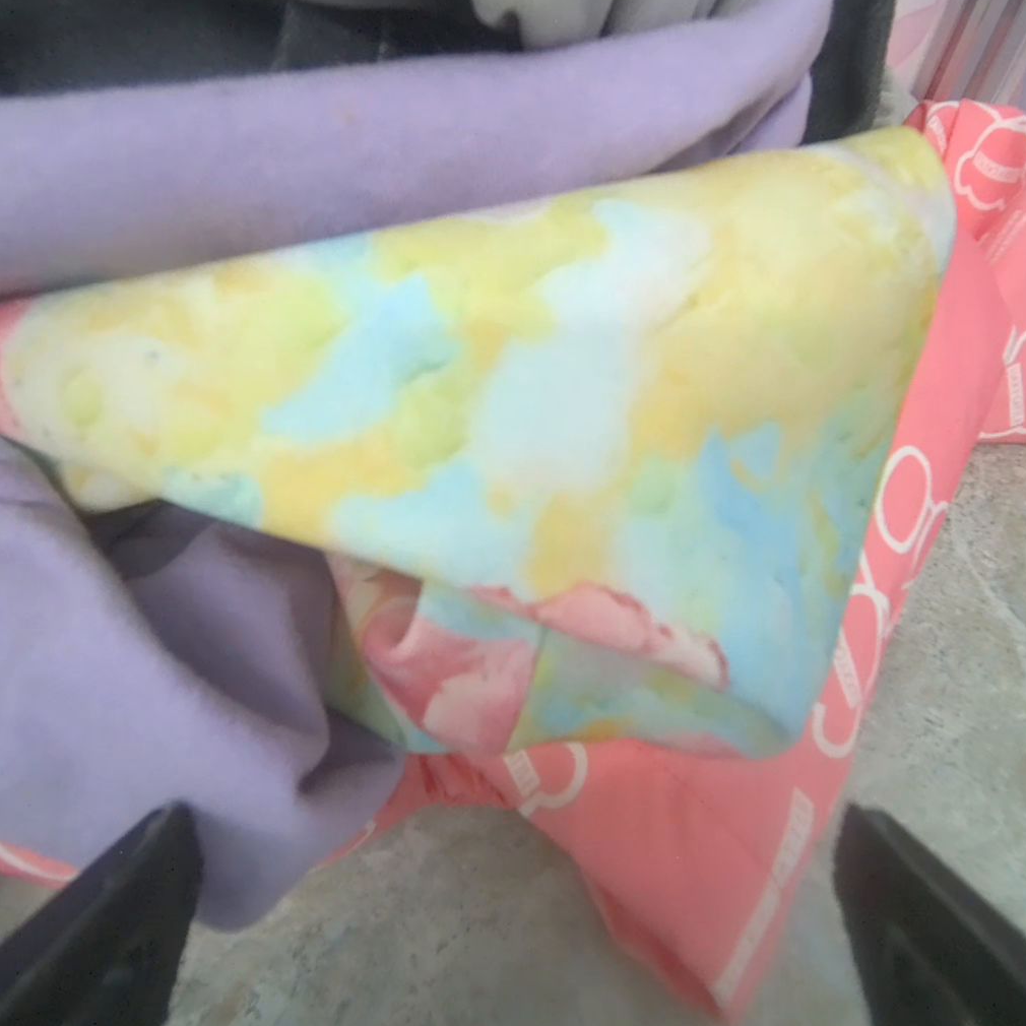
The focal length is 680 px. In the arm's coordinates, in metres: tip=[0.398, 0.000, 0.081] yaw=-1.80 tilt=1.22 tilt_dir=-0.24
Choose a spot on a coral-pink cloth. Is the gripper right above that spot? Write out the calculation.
Coral-pink cloth: pixel (686, 836)
Where the gripper would land: (495, 948)
Gap right in the image ≈ 0.034 m
Gap up in the image ≈ 0.011 m
Image right, in the arm's axes = (cos(yaw), sin(yaw)) = (cos(-1.80), sin(-1.80)) = (-0.227, -0.974)
Image up, in the arm's axes = (-sin(yaw), cos(yaw)) = (0.974, -0.227)
Move = gap right × image right + gap up × image up = 0.034 × (-0.227, -0.974) + 0.011 × (0.974, -0.227) = (0.003, -0.036) m
Goal = tip + move = (0.398, 0.000) + (0.003, -0.036) = (0.401, -0.036) m
Length of the move = √(0.003² + (-0.036)²) = 0.036 m
Lined up (within 0.02 m)? 0.036 ≥ 0.02, so no
